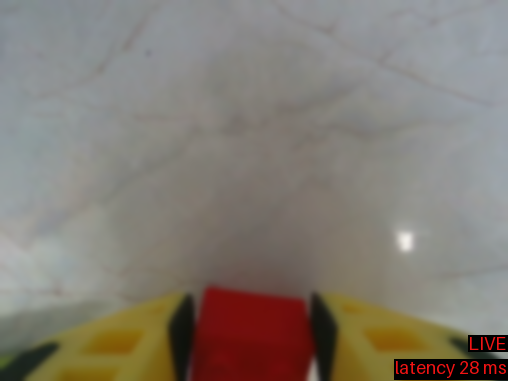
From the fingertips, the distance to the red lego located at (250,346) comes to 0.6 in.
